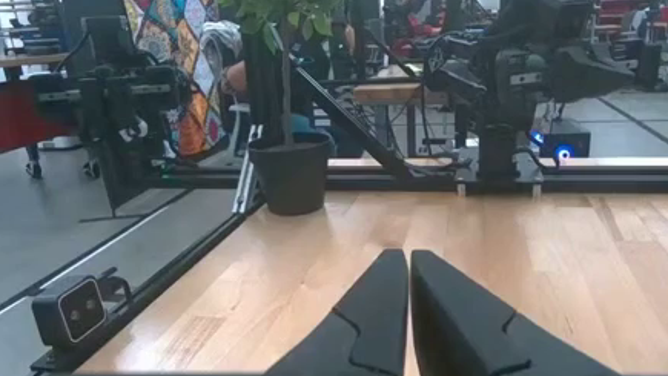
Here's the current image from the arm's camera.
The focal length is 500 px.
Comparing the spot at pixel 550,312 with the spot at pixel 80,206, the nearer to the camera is the spot at pixel 550,312.
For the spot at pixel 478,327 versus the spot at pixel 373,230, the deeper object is the spot at pixel 373,230.
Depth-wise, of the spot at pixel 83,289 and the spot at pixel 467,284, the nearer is the spot at pixel 467,284.
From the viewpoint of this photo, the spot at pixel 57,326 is 41.8 centimeters away.
